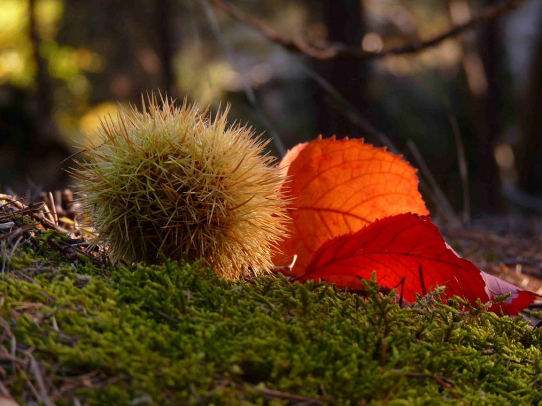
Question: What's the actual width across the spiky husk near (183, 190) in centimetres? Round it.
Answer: 6

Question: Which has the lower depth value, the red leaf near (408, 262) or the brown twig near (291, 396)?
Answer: brown twig

